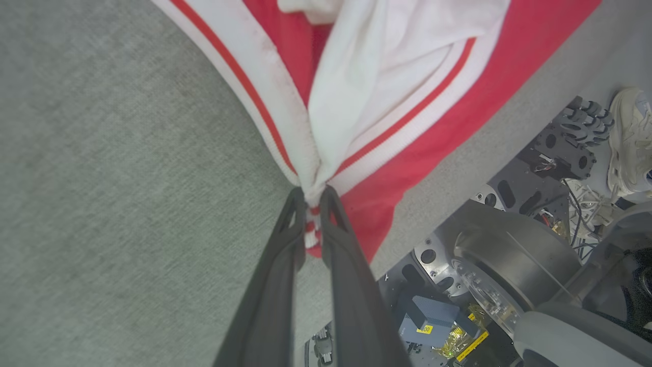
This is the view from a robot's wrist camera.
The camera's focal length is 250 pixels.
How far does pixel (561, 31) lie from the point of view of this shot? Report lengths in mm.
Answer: Approx. 148 mm.
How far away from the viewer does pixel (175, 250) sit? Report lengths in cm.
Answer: Approx. 11.9 cm.
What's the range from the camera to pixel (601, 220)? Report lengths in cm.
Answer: Approx. 55.0 cm.
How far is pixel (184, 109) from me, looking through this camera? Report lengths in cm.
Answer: Approx. 10.3 cm.
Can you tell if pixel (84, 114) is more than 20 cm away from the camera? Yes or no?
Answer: No.
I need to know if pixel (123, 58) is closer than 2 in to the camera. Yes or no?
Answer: No.
